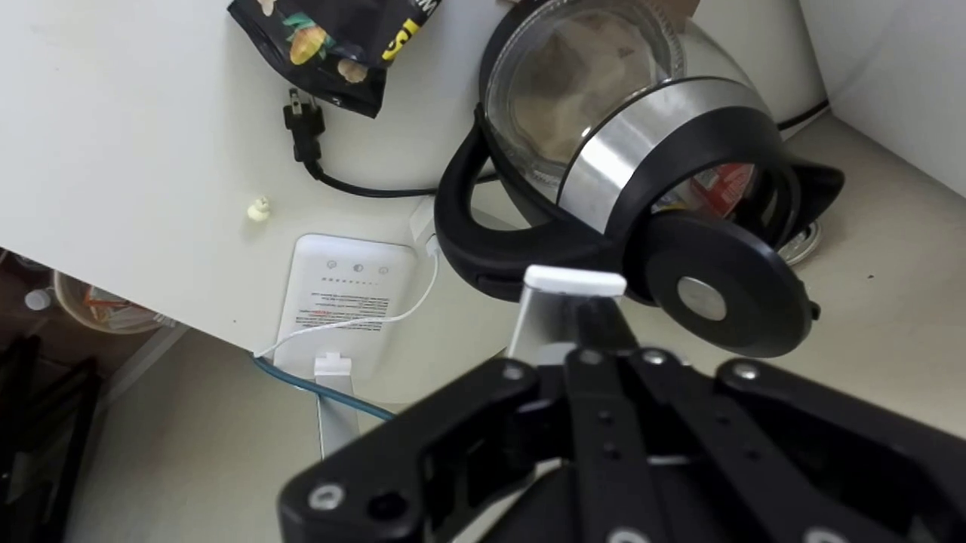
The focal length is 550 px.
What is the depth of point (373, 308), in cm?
54.7
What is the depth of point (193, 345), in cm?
127.7
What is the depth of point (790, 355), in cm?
47.2
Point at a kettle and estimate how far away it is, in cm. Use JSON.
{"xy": [662, 191], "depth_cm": 26.6}
